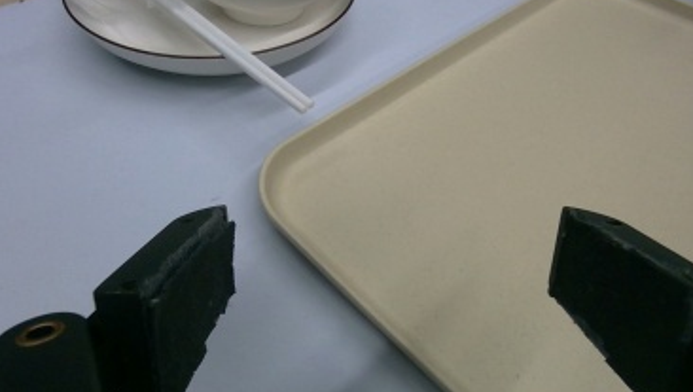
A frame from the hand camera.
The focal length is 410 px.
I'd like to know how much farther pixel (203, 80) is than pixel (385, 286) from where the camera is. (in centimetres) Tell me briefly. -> 8.3 cm behind.
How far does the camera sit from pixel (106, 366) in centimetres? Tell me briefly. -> It's 6.6 cm away.
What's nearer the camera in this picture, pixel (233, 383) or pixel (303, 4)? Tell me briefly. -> Closer: pixel (233, 383)
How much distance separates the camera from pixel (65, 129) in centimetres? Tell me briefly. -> Depth: 22.7 cm.
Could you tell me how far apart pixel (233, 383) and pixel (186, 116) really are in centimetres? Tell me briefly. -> Estimated: 15.3 cm.
